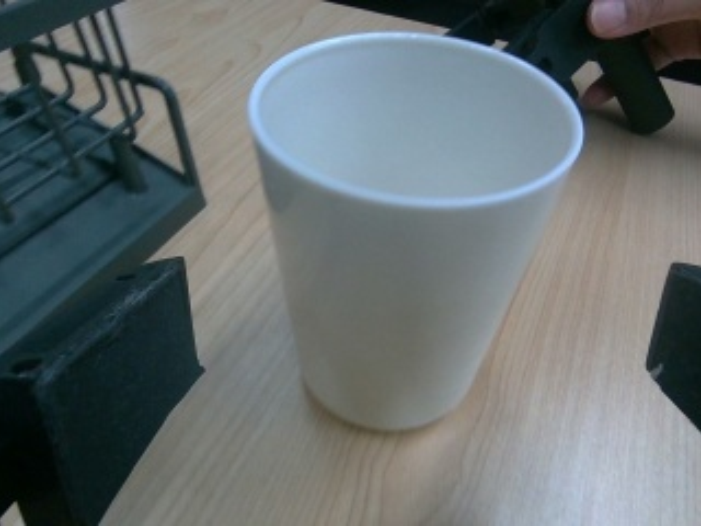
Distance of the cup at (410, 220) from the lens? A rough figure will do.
8 centimetres
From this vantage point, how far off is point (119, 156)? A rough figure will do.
20 centimetres
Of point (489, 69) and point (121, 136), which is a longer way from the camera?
point (121, 136)
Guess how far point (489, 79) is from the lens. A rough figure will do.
12 centimetres
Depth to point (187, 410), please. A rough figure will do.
16 centimetres
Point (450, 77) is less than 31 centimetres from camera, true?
yes
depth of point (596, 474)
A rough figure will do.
15 centimetres
